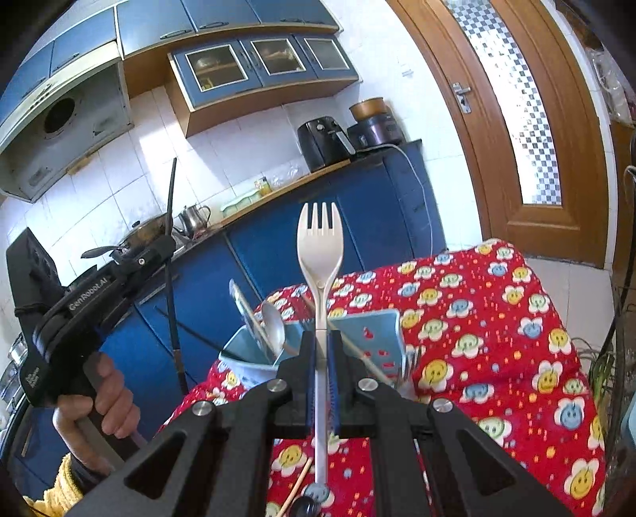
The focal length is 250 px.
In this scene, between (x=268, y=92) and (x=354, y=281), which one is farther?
(x=268, y=92)

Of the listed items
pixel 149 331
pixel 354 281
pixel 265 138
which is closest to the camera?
pixel 354 281

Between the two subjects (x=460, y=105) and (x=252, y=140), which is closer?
(x=460, y=105)

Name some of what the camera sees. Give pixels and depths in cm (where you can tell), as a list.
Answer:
- white plastic fork [318,239]: 13.9 cm
- light blue utensil holder [254,358]
- wooden chopstick [301,477]: 18.1 cm
- metal spoon [274,326]: 25.0 cm

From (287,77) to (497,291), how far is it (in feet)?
4.29

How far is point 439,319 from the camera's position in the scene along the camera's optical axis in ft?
0.99

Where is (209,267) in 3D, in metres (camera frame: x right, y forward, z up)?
(-0.350, 0.728, 0.028)

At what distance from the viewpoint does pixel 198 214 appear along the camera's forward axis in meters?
1.04

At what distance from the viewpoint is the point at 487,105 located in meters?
0.78

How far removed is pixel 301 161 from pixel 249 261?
0.90 metres

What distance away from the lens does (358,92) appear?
1.29 m

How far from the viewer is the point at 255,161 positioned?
1.24m

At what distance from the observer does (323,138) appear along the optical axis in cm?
110.2

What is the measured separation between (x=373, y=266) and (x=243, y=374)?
981mm

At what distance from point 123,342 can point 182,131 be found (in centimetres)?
107.0

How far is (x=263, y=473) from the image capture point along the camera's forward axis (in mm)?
44

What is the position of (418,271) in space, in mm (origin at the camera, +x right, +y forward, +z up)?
(182, 420, 8)

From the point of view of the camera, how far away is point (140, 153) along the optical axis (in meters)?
0.89
